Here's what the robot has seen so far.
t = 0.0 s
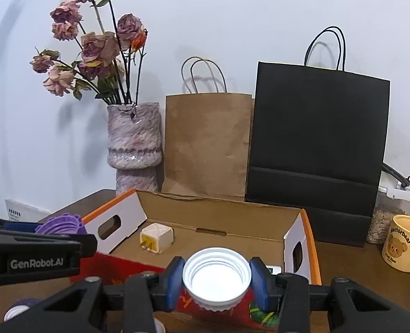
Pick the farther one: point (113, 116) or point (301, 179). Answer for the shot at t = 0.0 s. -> point (113, 116)
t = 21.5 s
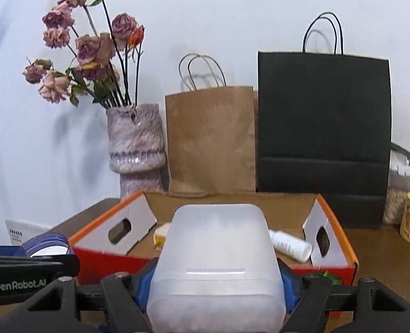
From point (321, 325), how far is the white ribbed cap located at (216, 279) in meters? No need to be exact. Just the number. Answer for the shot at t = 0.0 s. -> 0.22
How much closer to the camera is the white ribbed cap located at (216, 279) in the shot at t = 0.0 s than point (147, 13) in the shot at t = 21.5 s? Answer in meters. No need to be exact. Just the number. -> 0.48
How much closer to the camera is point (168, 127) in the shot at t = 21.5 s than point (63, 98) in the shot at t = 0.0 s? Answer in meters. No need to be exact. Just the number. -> 0.17
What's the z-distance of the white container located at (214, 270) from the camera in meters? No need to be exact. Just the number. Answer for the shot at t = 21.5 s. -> 0.09
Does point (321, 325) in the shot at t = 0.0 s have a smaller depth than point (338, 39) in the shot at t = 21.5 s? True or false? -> true
